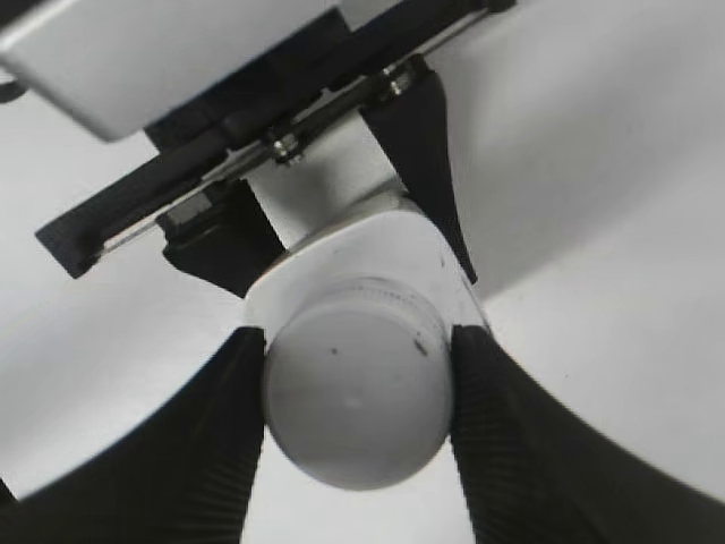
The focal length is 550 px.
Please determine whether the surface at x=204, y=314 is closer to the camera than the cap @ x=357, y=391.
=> no
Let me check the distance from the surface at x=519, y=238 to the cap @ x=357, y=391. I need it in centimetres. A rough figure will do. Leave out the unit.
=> 13
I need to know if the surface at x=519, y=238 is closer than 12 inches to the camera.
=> yes
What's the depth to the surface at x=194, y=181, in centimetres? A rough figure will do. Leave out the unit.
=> 16
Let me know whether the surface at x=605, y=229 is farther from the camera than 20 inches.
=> no
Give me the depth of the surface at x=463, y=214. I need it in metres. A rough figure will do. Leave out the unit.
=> 0.22
